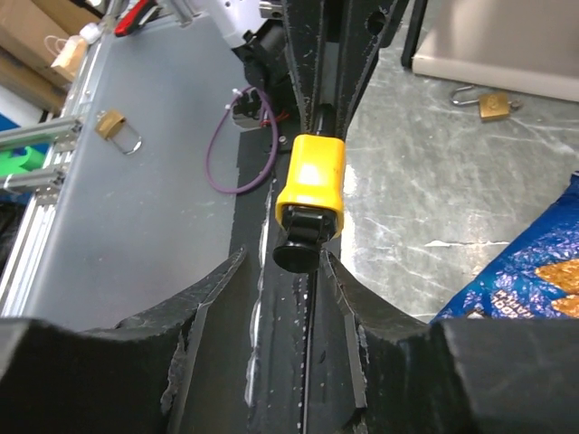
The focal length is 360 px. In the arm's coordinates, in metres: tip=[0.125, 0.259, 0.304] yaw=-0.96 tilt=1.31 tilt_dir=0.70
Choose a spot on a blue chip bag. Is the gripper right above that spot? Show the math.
Blue chip bag: at (509, 289)
Going straight down, the gripper lands at: (283, 259)
Offset right in the image ≈ 0.139 m
Offset up in the image ≈ 0.032 m (measured in the arm's xy plane; from this camera angle, the point appears below the landing spot)
Image right, in the arm's axes = (cos(yaw), sin(yaw)) = (cos(-0.96), sin(-0.96)) = (0.574, -0.819)
Image up, in the arm's axes = (-sin(yaw), cos(yaw)) = (0.819, 0.574)
Move = offset right * image right + offset up * image up = 0.139 * (0.574, -0.819) + 0.032 * (0.819, 0.574) = (0.106, -0.095) m
Target = tip + move = (0.125, 0.259) + (0.106, -0.095) = (0.231, 0.164) m
Length of the move = sqrt(0.106^2 + (-0.095)^2) = 0.142 m
Lined up (within 0.02 m)? 0.142 >= 0.02, so no
